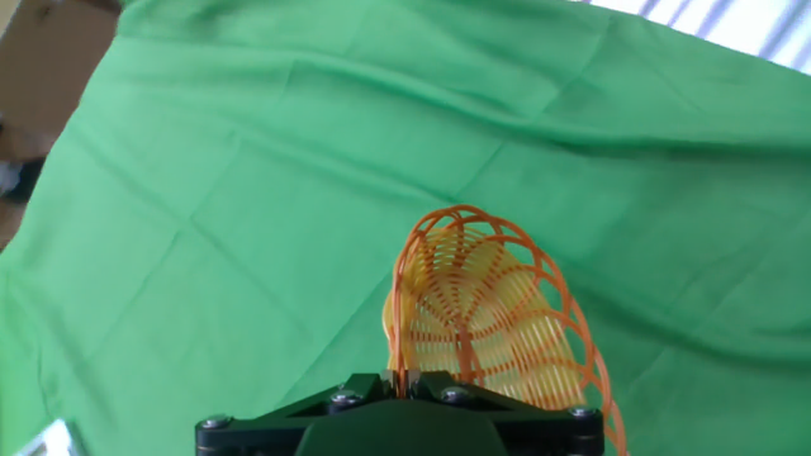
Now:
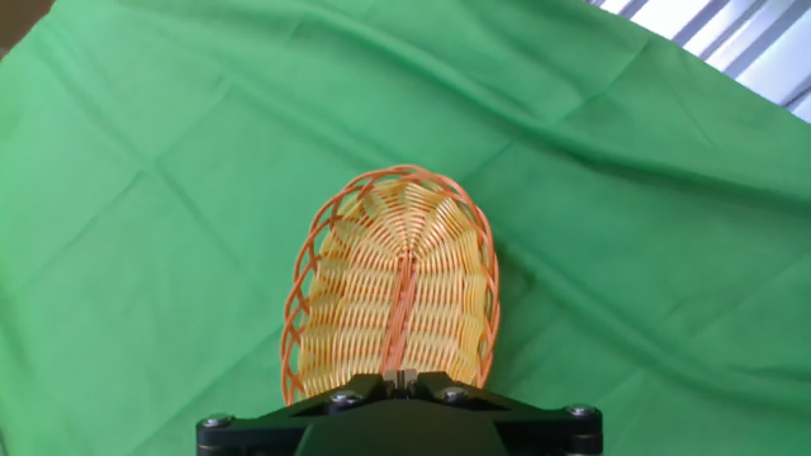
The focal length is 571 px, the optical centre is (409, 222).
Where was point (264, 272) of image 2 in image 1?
[297, 305]
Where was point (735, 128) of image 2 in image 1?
[717, 88]
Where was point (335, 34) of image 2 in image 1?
[324, 74]
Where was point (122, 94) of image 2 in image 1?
[152, 165]
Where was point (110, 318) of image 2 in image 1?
[173, 368]
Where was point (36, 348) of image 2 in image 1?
[115, 405]
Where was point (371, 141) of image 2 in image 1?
[372, 166]
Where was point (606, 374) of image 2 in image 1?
[631, 353]
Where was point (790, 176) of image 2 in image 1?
[782, 125]
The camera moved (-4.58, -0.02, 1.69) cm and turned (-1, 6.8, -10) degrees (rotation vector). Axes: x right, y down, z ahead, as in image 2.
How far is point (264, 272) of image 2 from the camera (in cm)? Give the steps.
In image 1: (297, 305)
Lens distortion: small
Corrected for the turn = (297, 305) rotated by (1, -6.8, 10) degrees = (213, 270)
Parallax in x = 213 - 264 = -51 px
Pixels from centre = 213 - 409 = -196 px
Depth = (focal length * move right - pixels from centre * move ahead) / parallax = (571 * (-4.58) - (-196) * 1.69) / (-51) = (-2615.18 - (-331.24)) / (-51) = -2283.94 / (-51) = 44.8 cm
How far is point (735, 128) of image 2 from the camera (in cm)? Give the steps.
In image 1: (717, 88)
Lens distortion: small
Corrected for the turn = (717, 88) rotated by (1, -6.8, 10) degrees = (654, 132)
Parallax in x = 654 - 735 = -81 px
Pixels from centre = 654 - 409 = 245 px
Depth = (focal length * move right - pixels from centre * move ahead) / parallax = (571 * (-4.58) - 245 * 1.69) / (-81) = (-2615.18 - 414.05) / (-81) = -3029.23 / (-81) = 37.4 cm
